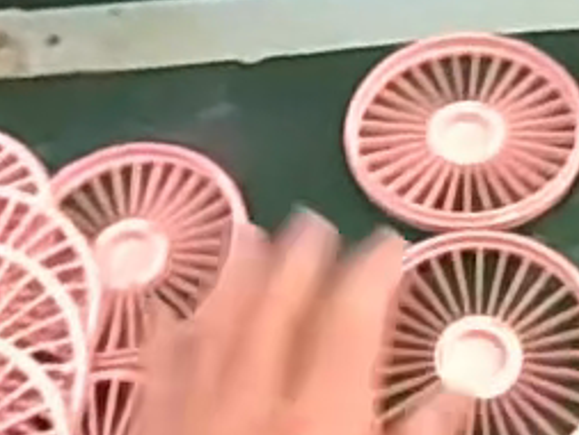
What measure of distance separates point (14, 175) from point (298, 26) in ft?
0.43

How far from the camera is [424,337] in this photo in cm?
43.4

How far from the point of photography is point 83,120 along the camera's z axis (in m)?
0.53

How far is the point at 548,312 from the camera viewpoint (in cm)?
43.3

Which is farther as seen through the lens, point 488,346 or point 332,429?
point 488,346

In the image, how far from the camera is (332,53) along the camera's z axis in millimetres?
522

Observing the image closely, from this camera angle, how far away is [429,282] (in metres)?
0.44

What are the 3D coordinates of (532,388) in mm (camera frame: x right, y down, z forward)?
(81, 57, 420)

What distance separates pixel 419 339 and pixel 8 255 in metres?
0.14

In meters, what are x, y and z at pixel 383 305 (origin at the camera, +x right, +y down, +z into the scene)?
(0.028, 0.026, 0.376)

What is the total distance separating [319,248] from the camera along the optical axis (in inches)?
15.96

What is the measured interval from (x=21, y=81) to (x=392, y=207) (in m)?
0.18

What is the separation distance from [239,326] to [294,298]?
1.8 cm

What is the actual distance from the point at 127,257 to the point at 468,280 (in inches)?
4.99

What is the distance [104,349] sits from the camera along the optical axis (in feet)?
1.50

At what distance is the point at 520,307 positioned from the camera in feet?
1.43

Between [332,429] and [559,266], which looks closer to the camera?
[332,429]

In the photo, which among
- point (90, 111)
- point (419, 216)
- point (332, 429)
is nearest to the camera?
point (332, 429)

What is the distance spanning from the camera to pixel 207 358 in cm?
37.7

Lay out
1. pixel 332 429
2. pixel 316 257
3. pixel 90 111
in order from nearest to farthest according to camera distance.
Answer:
pixel 332 429, pixel 316 257, pixel 90 111

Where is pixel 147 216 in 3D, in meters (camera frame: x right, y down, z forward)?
(-0.051, 0.000, 0.480)

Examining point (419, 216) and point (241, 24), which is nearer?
point (419, 216)

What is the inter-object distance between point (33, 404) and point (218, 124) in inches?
5.62
